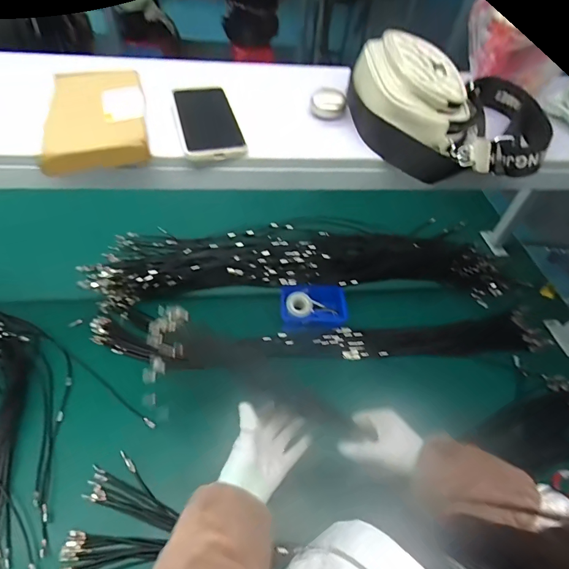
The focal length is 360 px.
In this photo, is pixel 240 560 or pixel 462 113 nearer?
pixel 240 560

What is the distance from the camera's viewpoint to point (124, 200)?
93.2 centimetres

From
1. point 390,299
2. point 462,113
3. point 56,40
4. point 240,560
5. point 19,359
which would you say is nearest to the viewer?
point 240,560

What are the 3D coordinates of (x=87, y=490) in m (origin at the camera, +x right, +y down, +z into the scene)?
(-0.321, 0.337, 0.587)

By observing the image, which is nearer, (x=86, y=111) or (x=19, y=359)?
(x=86, y=111)

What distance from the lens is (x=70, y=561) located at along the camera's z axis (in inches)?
20.81

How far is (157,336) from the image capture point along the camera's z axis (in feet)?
1.919

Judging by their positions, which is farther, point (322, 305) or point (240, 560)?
point (322, 305)

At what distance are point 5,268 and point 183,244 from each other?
40.4 cm

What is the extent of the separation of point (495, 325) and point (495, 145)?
0.523 metres

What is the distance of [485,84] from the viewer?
1.949 ft

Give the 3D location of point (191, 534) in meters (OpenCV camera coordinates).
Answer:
(-0.095, 0.257, 0.368)

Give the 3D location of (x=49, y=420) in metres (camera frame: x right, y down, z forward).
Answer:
(-0.423, 0.246, 0.647)

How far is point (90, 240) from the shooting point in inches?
35.68

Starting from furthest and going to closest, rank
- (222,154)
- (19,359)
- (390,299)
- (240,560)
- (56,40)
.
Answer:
(56,40)
(390,299)
(19,359)
(222,154)
(240,560)

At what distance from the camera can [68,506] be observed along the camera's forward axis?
57.3 centimetres

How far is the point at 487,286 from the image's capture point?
91.2 centimetres

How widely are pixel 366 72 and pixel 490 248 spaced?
2.502ft

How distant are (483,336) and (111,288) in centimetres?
86.6

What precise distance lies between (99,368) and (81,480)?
0.677 feet

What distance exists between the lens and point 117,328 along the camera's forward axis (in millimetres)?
775

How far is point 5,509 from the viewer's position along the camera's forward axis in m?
0.558

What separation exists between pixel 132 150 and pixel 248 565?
0.456 meters
